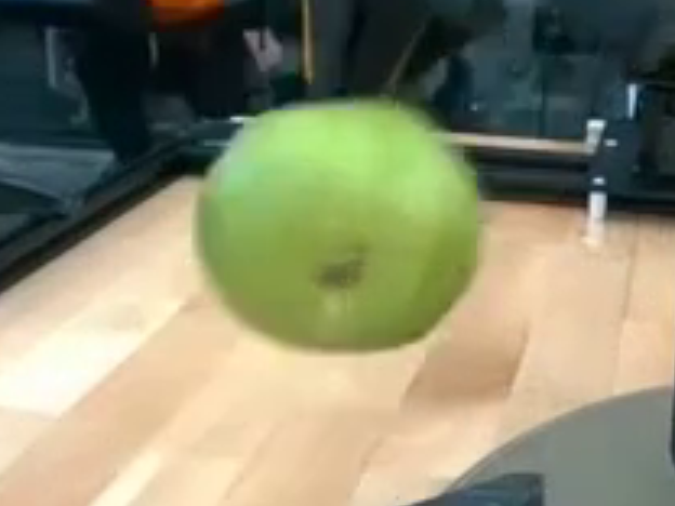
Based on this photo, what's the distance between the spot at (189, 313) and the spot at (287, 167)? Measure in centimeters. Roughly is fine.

~26 centimeters

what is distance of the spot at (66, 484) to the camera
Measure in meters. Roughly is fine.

~0.45 meters

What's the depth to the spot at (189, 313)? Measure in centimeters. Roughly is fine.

~60 centimeters

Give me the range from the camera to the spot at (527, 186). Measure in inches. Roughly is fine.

~30 inches

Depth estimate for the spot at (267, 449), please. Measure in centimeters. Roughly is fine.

~46 centimeters

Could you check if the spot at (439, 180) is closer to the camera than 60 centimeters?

yes

